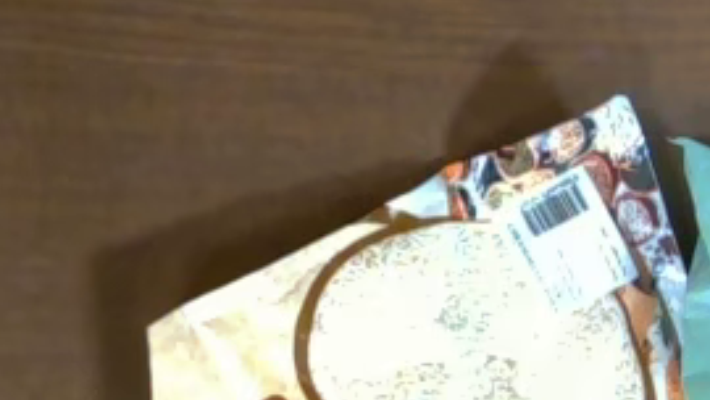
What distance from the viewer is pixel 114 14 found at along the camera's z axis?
309 millimetres

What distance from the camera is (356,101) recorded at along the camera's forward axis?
33.7 cm

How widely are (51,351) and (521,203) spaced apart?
7.46 inches

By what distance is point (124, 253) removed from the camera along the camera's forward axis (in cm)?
31.4

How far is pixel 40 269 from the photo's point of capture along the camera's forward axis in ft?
1.00

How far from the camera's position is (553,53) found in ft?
1.18

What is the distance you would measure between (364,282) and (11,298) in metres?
0.13

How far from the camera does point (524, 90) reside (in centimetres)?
35.7

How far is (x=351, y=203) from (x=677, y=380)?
0.15 meters

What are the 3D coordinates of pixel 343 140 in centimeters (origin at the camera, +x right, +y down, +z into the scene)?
(-0.6, -2.3, 33.6)

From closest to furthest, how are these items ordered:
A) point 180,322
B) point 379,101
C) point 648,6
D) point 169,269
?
point 180,322, point 169,269, point 379,101, point 648,6

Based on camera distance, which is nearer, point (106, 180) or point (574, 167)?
point (106, 180)

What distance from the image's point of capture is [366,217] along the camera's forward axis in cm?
32.6

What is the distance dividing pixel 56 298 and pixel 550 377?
193 mm

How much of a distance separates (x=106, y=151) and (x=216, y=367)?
9.0 centimetres

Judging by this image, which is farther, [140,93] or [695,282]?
[695,282]

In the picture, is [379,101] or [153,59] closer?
[153,59]

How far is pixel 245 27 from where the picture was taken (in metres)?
0.32

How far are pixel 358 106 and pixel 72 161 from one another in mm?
112

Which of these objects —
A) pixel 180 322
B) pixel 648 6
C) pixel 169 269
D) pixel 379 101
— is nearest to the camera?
pixel 180 322

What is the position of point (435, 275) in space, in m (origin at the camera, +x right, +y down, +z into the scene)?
(0.030, 0.029, 0.335)

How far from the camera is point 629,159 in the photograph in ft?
1.13

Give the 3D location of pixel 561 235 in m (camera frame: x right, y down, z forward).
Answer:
(0.079, 0.014, 0.346)
